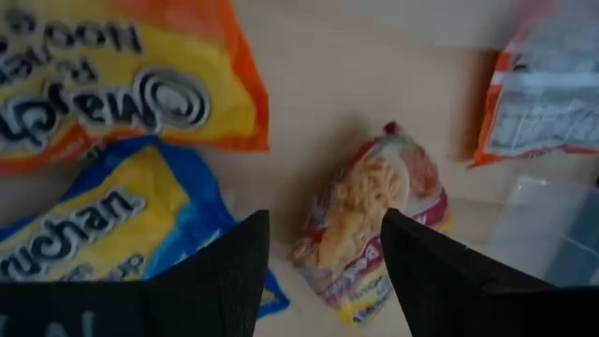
range delta the spot at 38,184 minus the orange packet located at 122,80 (metres) ... 0.036
camera range gap the spot at 568,32 over the spot at 113,212 (metres) ... 0.074
the orange packet located at 122,80 to the spot at 552,217 straight line (metres) ... 0.432
the spot at 552,217 vs the spot at 418,120 farther ... spot at 552,217
the spot at 557,116 distance from viewpoint (metres) ... 0.208
real distance the spot at 418,120 to the spot at 557,116 (metres) ... 0.098
